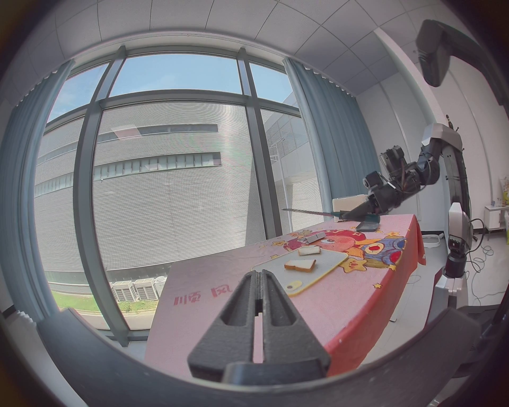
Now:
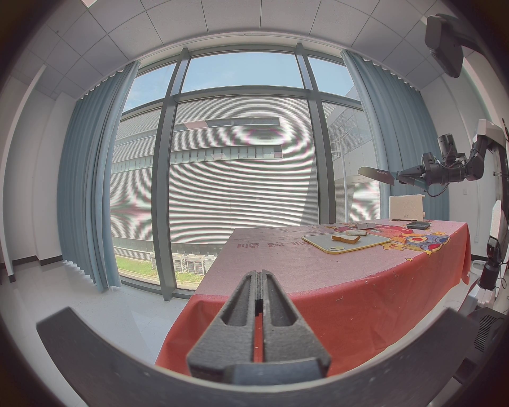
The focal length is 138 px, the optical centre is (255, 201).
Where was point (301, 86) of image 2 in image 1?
[240, 92]
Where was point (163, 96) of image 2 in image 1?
[88, 102]
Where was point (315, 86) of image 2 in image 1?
[254, 92]
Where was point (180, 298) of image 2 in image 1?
[138, 341]
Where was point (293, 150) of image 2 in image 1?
[232, 156]
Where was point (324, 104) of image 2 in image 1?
[262, 111]
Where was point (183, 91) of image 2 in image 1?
[111, 95]
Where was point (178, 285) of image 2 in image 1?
[131, 324]
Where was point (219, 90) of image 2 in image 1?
[150, 94]
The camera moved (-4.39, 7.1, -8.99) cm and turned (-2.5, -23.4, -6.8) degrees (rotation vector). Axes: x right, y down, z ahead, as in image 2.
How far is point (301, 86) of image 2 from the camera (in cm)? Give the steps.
Same point in image 1: (240, 92)
Lens distortion: too large to triangulate
Estimated depth ~ 124.1 cm
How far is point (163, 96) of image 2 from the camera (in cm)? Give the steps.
Same point in image 1: (88, 102)
Lens distortion: too large to triangulate
Estimated depth ~ 115.4 cm
